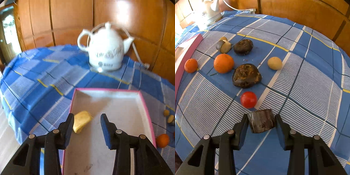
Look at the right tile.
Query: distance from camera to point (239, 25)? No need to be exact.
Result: 23 cm
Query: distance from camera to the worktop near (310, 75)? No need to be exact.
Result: 16 cm
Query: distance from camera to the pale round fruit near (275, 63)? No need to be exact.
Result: 15 cm
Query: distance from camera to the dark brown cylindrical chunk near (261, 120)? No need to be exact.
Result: 10 cm
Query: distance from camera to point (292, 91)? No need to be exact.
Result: 14 cm
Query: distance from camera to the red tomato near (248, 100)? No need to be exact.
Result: 12 cm
